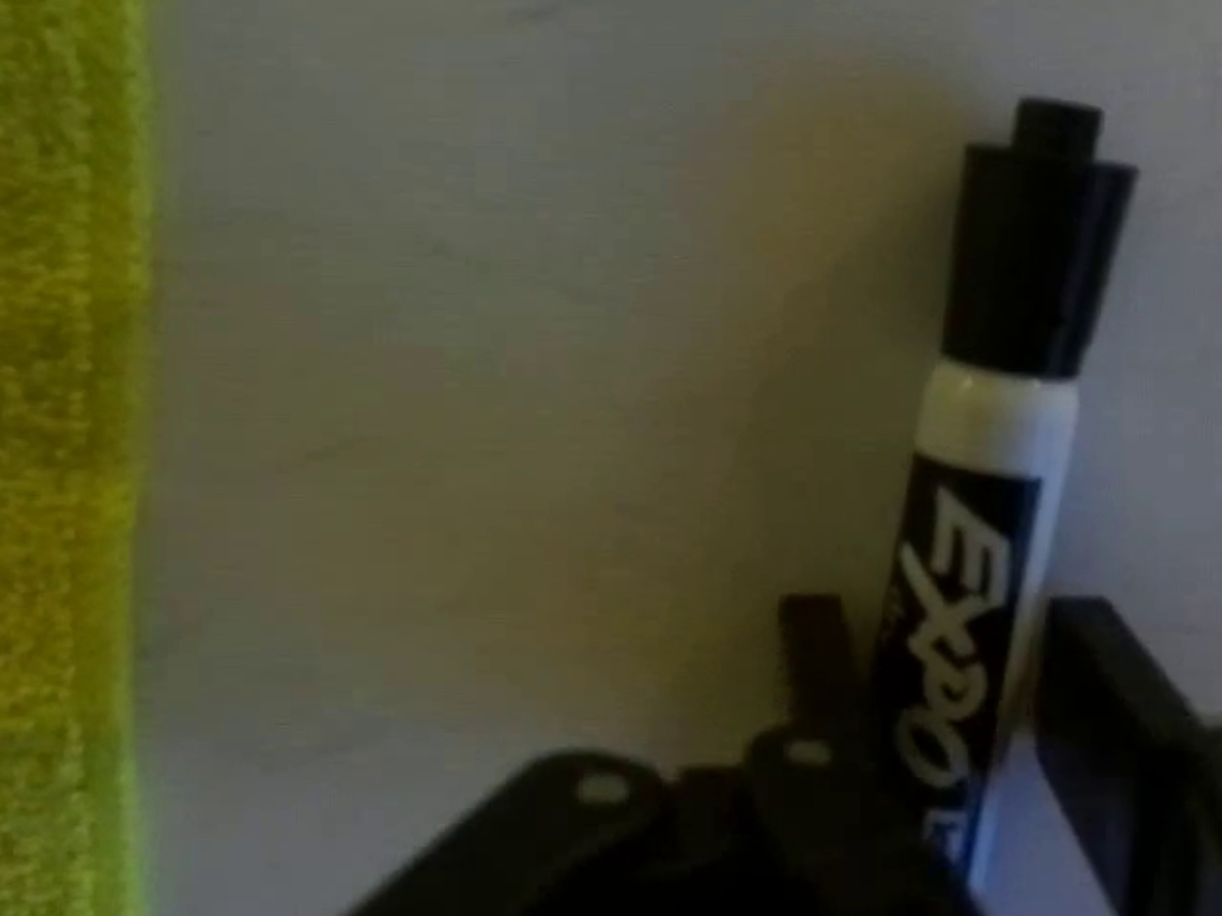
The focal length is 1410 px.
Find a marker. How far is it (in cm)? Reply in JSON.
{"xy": [1045, 199], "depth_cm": 14.7}
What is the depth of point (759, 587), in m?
0.18
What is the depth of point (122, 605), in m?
0.18
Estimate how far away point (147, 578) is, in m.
0.18
